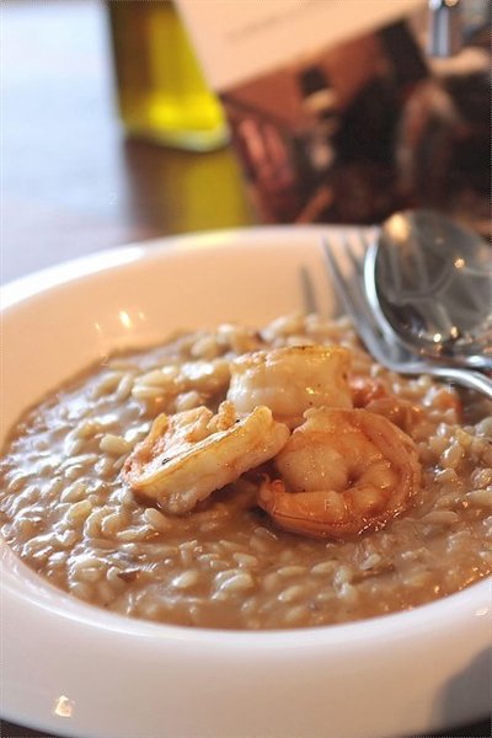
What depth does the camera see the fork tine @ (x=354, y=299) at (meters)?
0.564 metres.
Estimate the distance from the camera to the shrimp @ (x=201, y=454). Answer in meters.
0.434 metres.
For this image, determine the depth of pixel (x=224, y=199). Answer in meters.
0.735 metres.
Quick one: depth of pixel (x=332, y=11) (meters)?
0.684 metres.
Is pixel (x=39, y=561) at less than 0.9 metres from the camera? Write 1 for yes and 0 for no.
1
